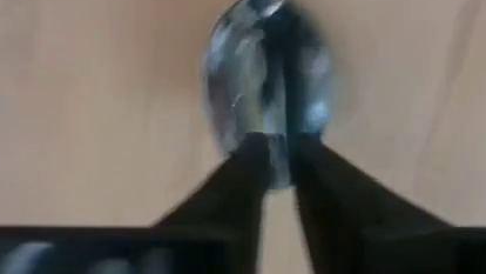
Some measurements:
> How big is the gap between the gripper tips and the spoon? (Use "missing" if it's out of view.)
0.9 inches
